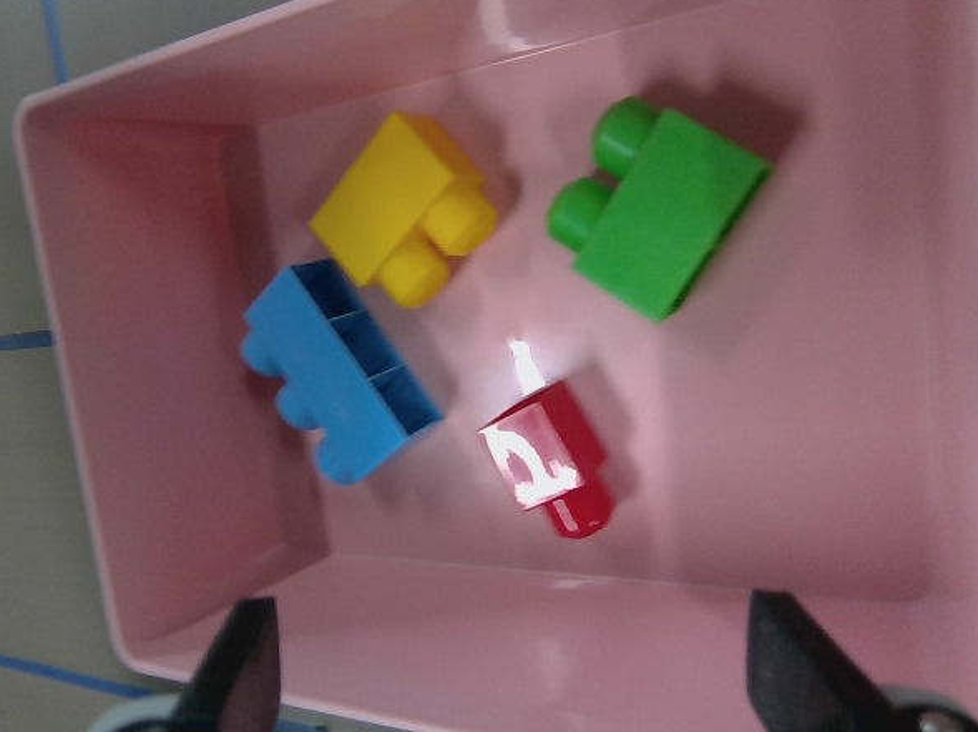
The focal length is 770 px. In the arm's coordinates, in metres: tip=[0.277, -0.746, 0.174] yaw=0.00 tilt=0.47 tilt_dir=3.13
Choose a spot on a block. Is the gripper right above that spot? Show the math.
Block: pixel (312, 337)
Going straight down, the gripper lands at: (670, 436)
Gap right in the image ≈ -0.148 m
Gap up in the image ≈ 0.038 m
Image right, in the arm's axes = (cos(yaw), sin(yaw)) = (cos(0.00), sin(0.00)) = (1.000, 0.000)
Image up, in the arm's axes = (-sin(yaw), cos(yaw)) = (0.000, 1.000)
Move = gap right * image right + gap up * image up = -0.148 * (1.000, 0.000) + 0.038 * (0.000, 1.000) = (-0.148, 0.038) m
New position = tip + move = (0.277, -0.746) + (-0.148, 0.038) = (0.129, -0.708) m
Distance to move = sqrt((-0.148)^2 + 0.038^2) = 0.153 m
Lined up (within 0.02 m)? 0.153 >= 0.02, so no
